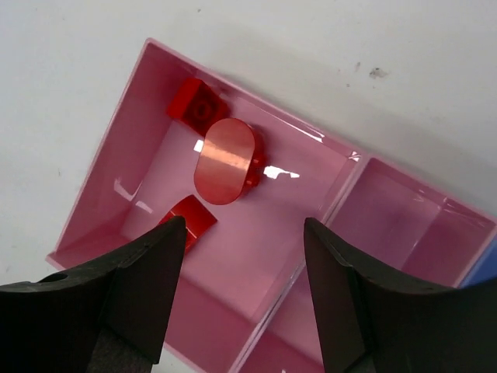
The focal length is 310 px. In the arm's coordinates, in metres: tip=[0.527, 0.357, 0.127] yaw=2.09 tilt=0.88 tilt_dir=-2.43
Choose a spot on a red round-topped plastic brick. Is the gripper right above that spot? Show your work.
Red round-topped plastic brick: at (231, 159)
Where the gripper would land: (277, 207)
Offset right in the image ≈ -0.026 m
Offset up in the image ≈ 0.035 m
Image right, in the arm's axes = (cos(yaw), sin(yaw)) = (cos(2.09), sin(2.09)) = (-0.496, 0.868)
Image up, in the arm's axes = (-sin(yaw), cos(yaw)) = (-0.868, -0.496)
Move = offset right × image right + offset up × image up = -0.026 × (-0.496, 0.868) + 0.035 × (-0.868, -0.496) = (-0.017, -0.040) m
Target = tip + move = (0.527, 0.357) + (-0.017, -0.040) = (0.510, 0.317) m
Length of the move = √((-0.017)² + (-0.040)²) = 0.043 m
Lined up (within 0.02 m)? 0.043 ≥ 0.02, so no
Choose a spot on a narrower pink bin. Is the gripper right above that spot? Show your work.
Narrower pink bin: at (242, 315)
Where the gripper would land: (277, 207)
Offset right in the image ≈ -0.029 m
Offset up in the image ≈ -0.092 m
Image right, in the arm's axes = (cos(yaw), sin(yaw)) = (cos(2.09), sin(2.09)) = (-0.496, 0.868)
Image up, in the arm's axes = (-sin(yaw), cos(yaw)) = (-0.868, -0.496)
Move = offset right × image right + offset up × image up = -0.029 × (-0.496, 0.868) + (-0.092) × (-0.868, -0.496) = (0.094, 0.020) m
Target = tip + move = (0.527, 0.357) + (0.094, 0.020) = (0.621, 0.377) m
Length of the move = √(0.094² + 0.020²) = 0.096 m
Lined up (within 0.02 m)? 0.096 ≥ 0.02, so no
